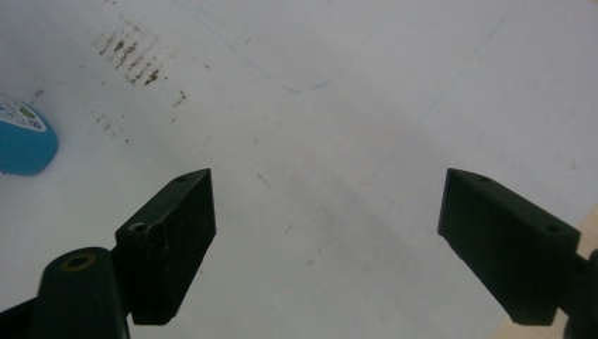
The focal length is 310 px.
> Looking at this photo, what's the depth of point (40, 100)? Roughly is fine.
10 inches
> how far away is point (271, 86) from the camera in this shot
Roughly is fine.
10 inches
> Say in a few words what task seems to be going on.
Possibly reaching for an object on the table
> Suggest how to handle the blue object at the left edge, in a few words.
Grip its sides gently and lift slowly
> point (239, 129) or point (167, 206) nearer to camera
point (167, 206)
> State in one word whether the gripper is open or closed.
Open
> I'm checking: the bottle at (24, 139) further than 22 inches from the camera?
no
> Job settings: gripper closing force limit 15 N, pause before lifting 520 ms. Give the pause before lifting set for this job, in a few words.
520 ms
